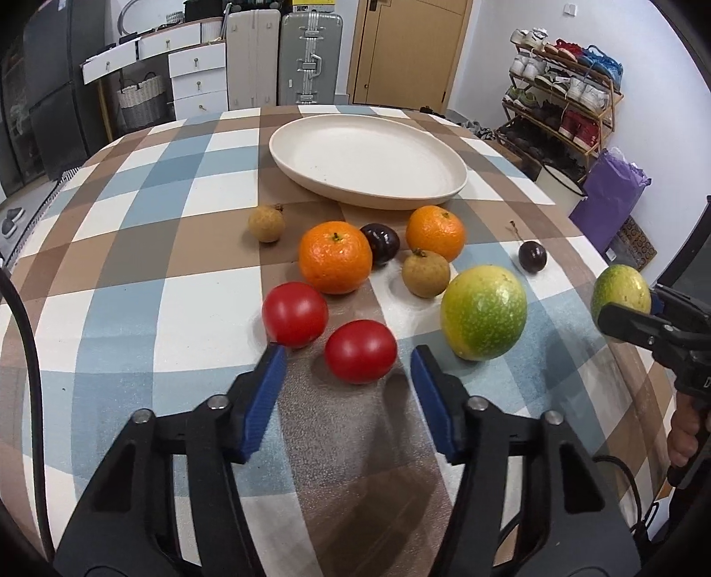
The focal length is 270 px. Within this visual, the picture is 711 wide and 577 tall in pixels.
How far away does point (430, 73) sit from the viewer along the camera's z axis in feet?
6.266

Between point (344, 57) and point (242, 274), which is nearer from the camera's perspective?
point (242, 274)

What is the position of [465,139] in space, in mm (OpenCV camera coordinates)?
(222, -265, 437)

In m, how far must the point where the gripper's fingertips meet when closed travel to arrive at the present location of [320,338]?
0.025

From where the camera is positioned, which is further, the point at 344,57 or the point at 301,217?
the point at 344,57

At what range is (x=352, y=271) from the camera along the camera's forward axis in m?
0.150

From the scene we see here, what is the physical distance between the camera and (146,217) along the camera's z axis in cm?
19.8

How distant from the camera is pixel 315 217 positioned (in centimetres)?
21.9

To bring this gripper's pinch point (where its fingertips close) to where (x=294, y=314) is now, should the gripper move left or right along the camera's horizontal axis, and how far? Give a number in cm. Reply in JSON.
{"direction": "left", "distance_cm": 2.4}

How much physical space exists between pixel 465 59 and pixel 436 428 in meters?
2.978

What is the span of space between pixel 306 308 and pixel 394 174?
0.209 meters

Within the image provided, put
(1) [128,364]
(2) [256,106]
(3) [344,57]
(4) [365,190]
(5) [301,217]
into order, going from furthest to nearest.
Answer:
(3) [344,57]
(2) [256,106]
(4) [365,190]
(5) [301,217]
(1) [128,364]

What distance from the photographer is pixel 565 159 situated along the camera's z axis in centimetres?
110.9

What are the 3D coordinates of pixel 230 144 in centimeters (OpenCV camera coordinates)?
(-15.2, -17.5, 30.2)

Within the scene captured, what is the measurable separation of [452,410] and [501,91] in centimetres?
249.9

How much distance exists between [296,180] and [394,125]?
0.642 feet

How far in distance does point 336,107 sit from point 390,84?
209.8 centimetres

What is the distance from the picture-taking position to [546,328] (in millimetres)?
164

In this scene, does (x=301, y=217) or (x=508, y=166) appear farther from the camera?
(x=508, y=166)

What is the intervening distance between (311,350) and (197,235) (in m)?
0.132

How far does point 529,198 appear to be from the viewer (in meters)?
0.317

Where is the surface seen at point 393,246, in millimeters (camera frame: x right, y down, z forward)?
(30, -21, 174)

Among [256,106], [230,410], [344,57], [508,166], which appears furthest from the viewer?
[344,57]

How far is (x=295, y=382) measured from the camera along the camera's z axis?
13.1 centimetres

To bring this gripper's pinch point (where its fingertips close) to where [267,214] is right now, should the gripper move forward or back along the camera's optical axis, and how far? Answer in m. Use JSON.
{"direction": "forward", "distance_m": 0.045}

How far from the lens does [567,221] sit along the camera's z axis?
11.73 inches

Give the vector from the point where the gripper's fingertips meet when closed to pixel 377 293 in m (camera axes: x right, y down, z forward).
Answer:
(0.020, -0.025, 0.045)
